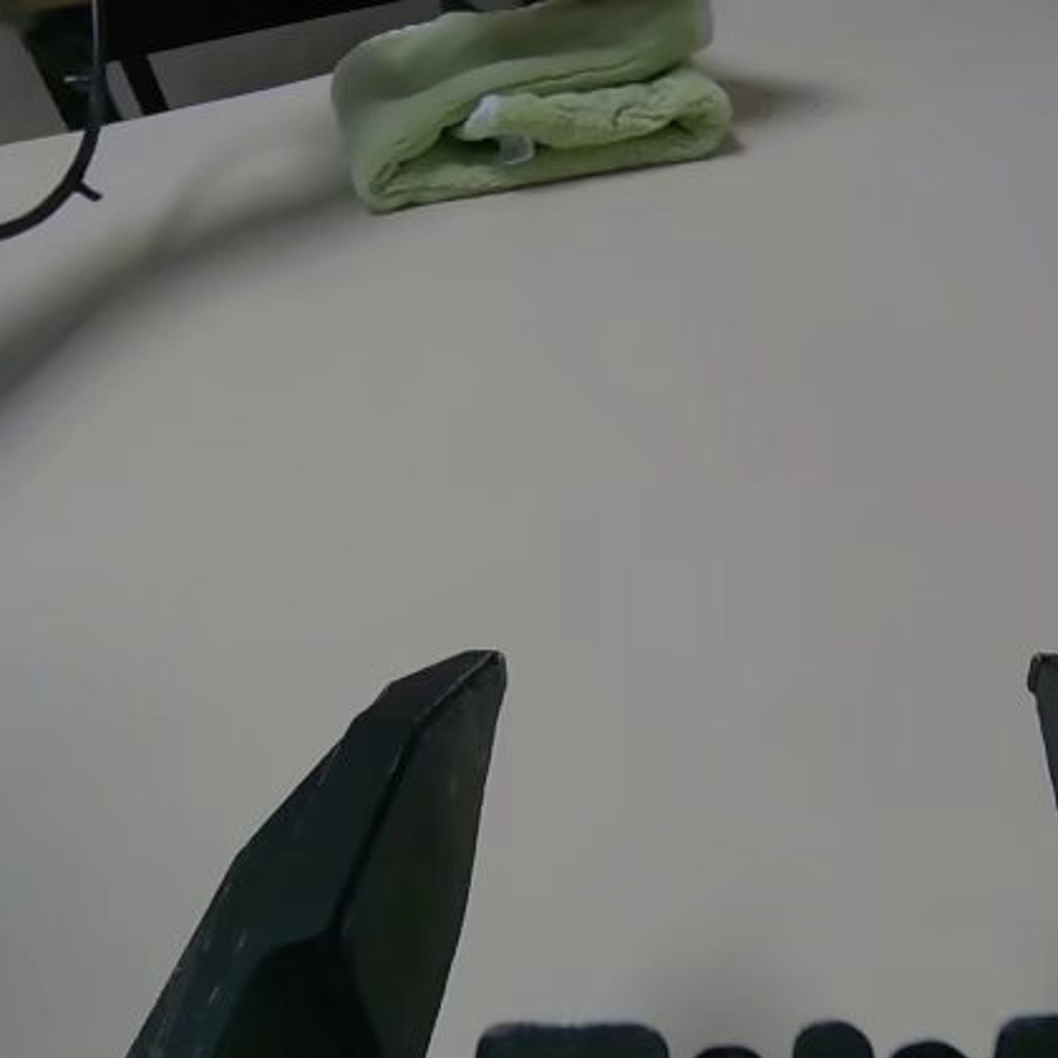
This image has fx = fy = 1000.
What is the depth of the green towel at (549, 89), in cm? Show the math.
Real size ≈ 17.8 cm
Edges: (342, 125), (690, 66)
Apparent size = √((690 - 342)² + (125 - 66)²) = 353 px
Distance from the camera = focal length × real size / apparent size = 1000 × 17.8 / 353 = 50.4 cm
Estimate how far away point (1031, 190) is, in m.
0.44
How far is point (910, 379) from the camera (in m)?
0.33
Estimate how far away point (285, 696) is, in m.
0.24
